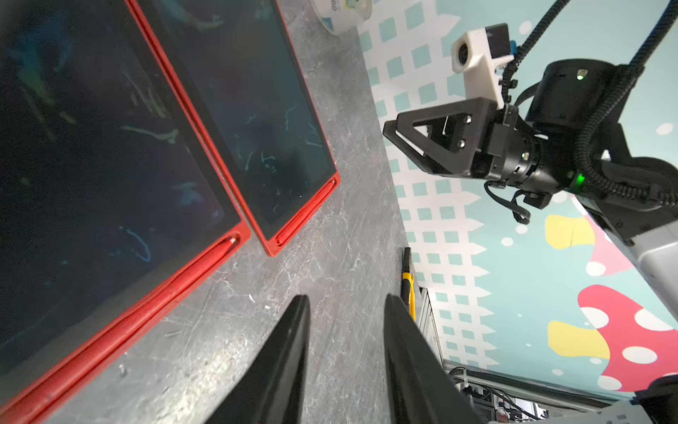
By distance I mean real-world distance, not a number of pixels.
The direct distance between the spot at (x=587, y=308) and the spot at (x=158, y=183) works out to 769 mm.
The distance from the camera to the spot at (x=426, y=42) comes out to 441 mm.
The image puts the spot at (x=538, y=372) at a depth of 631 mm.
The spot at (x=529, y=347) sits 609 mm from the camera.
distance from the spot at (x=538, y=372) to the spot at (x=214, y=277) is roughly 856 mm
The spot at (x=214, y=277) lies at roughly 169 mm from the camera.
